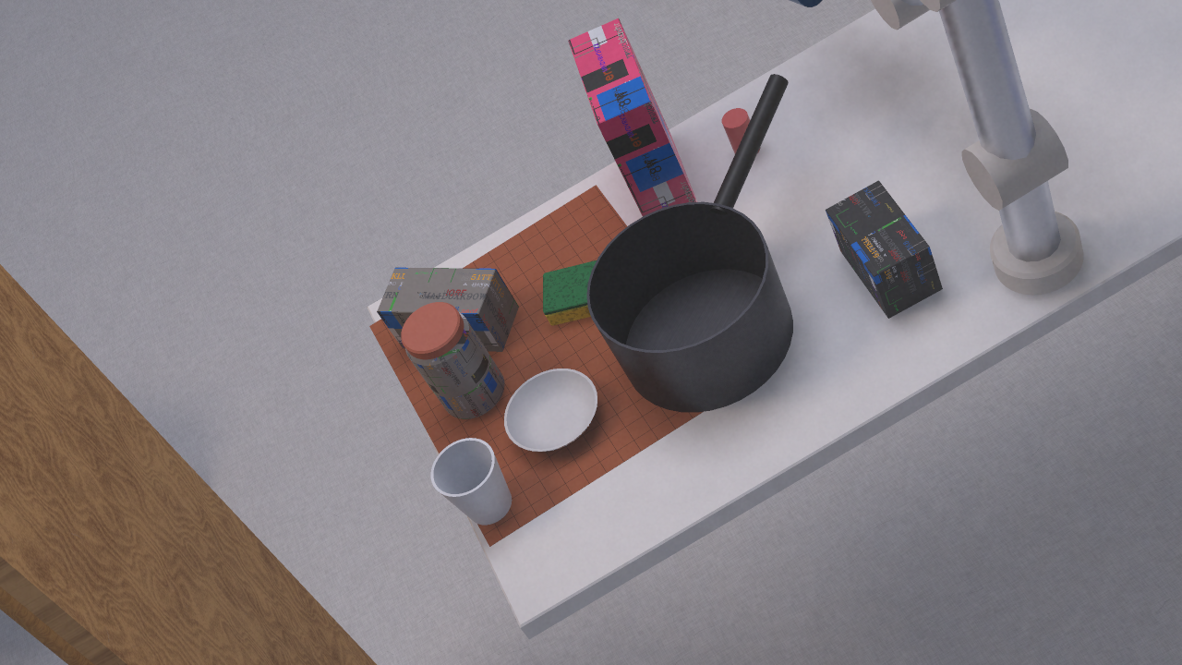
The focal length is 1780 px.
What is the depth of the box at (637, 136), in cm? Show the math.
Physical size ≈ 21.6 cm
Edges: (590, 31), (668, 205)
Size in pixels = √((668 − 590)² + (205 − 31)²) = 191 px
Depth = focal length × physical size / size in pixels = 1780 × 21.6 / 191 = 201.3 cm
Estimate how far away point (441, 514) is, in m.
2.96
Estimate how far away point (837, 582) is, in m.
2.63
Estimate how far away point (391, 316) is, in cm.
204.7
